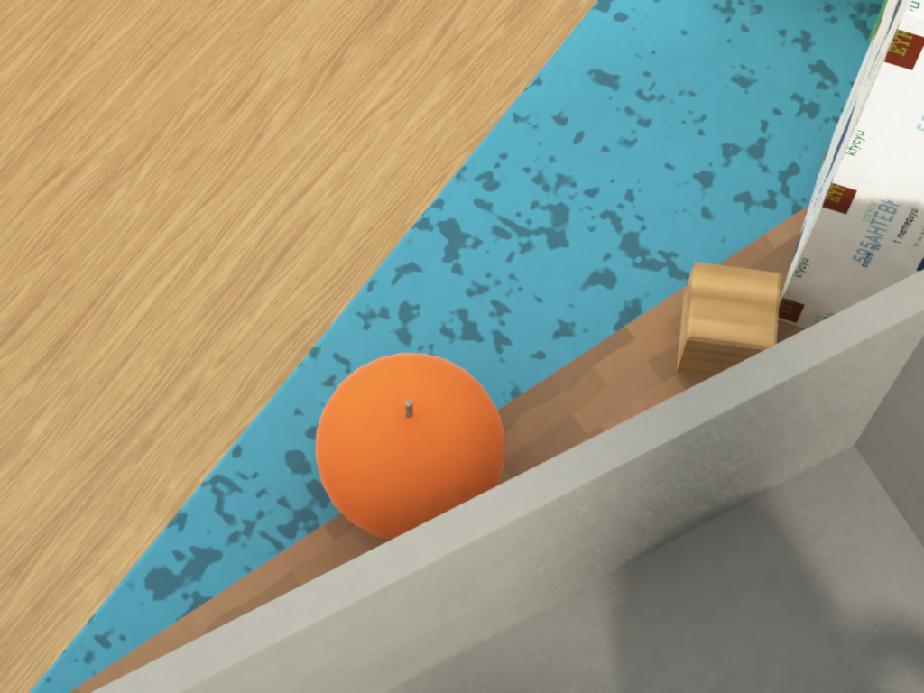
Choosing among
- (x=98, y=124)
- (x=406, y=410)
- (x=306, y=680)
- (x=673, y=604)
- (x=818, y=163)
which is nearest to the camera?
(x=306, y=680)

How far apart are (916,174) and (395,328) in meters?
0.198

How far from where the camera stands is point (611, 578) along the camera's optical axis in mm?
559

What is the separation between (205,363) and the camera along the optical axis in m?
1.597

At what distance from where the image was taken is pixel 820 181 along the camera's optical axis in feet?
1.942

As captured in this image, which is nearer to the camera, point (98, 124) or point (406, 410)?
point (406, 410)

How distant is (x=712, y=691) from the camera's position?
1.783 feet

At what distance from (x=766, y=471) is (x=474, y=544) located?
14.1cm

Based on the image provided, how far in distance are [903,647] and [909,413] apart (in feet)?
0.267

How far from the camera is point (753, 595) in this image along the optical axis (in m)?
0.557

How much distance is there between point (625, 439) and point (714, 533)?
4.92 inches

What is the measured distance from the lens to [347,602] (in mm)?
434

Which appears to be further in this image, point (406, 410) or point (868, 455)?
point (868, 455)

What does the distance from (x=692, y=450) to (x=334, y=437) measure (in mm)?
120

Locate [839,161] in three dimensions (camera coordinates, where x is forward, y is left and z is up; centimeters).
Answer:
(51.2, -11.7, 5.7)

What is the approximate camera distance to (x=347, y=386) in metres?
0.538

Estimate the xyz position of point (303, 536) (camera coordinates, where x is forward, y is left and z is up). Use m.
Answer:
(0.569, 0.054, -0.065)

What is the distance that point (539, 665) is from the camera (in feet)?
1.792

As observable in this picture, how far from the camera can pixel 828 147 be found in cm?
61.8

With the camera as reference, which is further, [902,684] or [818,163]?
[818,163]

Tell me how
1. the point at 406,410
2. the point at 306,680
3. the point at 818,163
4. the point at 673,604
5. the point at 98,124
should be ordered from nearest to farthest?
1. the point at 306,680
2. the point at 406,410
3. the point at 673,604
4. the point at 818,163
5. the point at 98,124

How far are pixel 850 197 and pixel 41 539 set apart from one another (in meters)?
1.147

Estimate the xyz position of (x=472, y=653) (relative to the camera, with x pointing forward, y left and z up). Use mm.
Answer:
(548, -3, -102)
